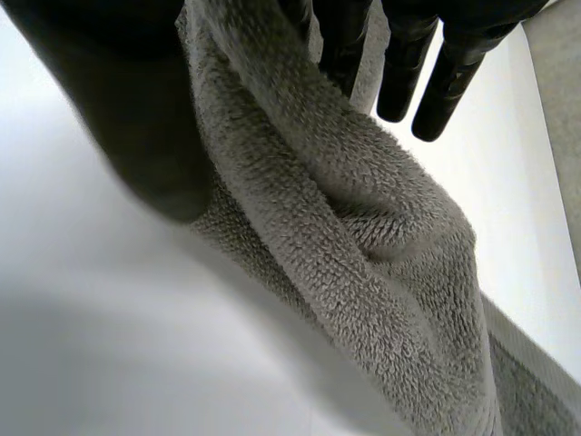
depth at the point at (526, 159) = 54.7 centimeters.
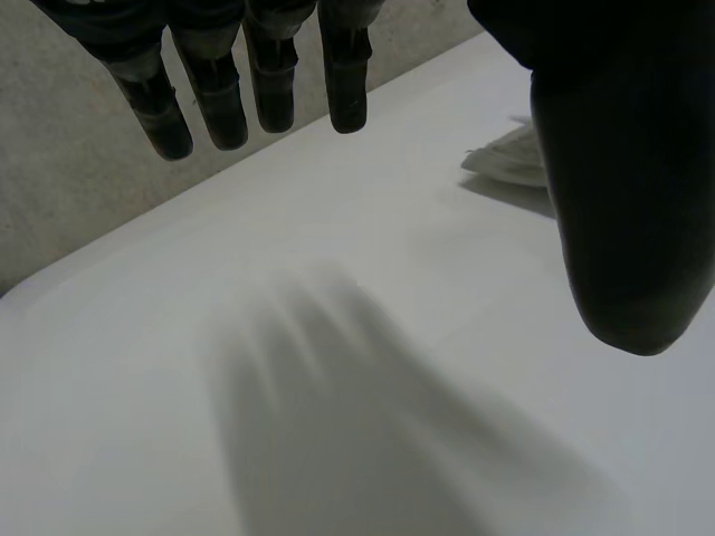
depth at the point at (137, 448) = 24.2 centimeters.
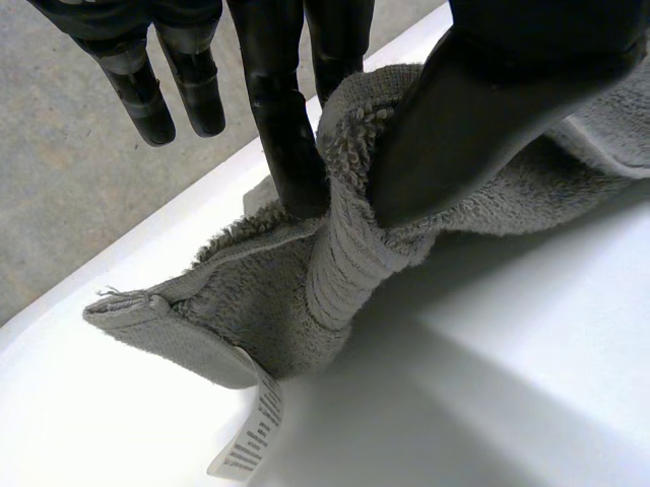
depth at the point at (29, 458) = 29.3 centimeters.
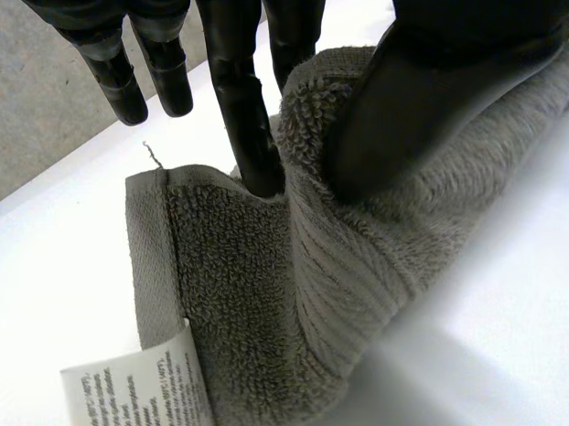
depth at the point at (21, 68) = 60.2 centimeters.
